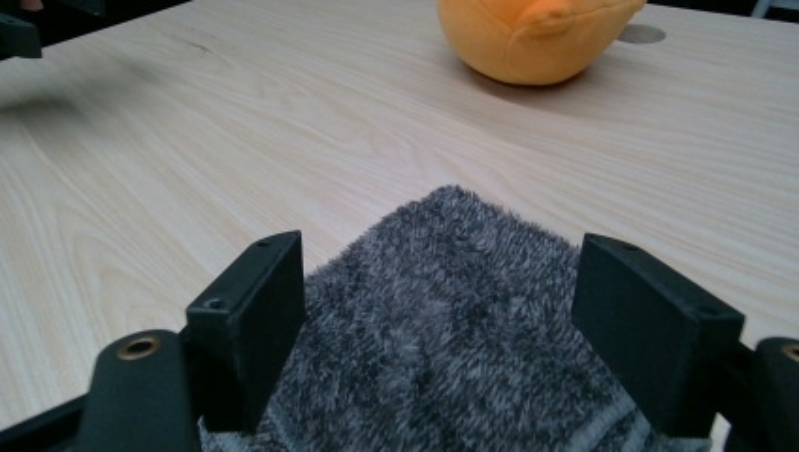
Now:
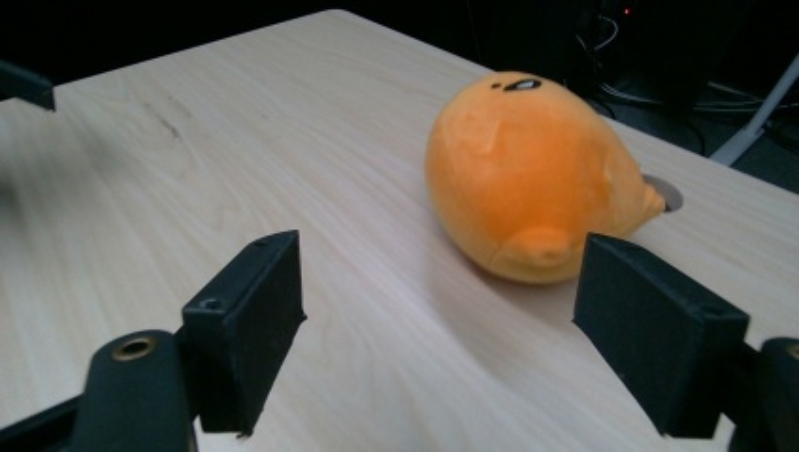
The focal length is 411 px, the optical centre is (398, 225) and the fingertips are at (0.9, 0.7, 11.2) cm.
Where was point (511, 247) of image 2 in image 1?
[522, 22]
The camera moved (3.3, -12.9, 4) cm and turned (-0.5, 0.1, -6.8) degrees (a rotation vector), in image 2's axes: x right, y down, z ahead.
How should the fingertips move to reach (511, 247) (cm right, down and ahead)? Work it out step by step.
In image 1: (522, 22)
Lens distortion: small
Without the rotation = (522, 22) rotated by (0.5, -0.1, 6.8) degrees = (545, 34)
Disparity in y = 34 − 247 = -213 px
Pixels from centre = 34 − 225 = -191 px
Depth = (focal length × move down − pixels from centre × move ahead) ÷ disparity = (411 × (-12.9) − (-191) × 4) ÷ (-213) = (-5301.9 − (-764)) ÷ (-213) = -4537.9 ÷ (-213) = 21.3 cm
Right of the camera = (x − centre x) × depth ÷ focal length = (511 − 398) × 21.3 ÷ 411 = 5.9 cm
Down from the camera = (y − centre y) × depth ÷ focal length = (247 − 225) × 21.3 ÷ 411 = 1.1 cm
From the fingertips = (right, down, depth) − fingertips = (5.9, 1.1, 21.3) − (0.9, 0.7, 11.2) = (5.0, 0.4, 10.1) cm
Would closing now pinch that exact spot? no
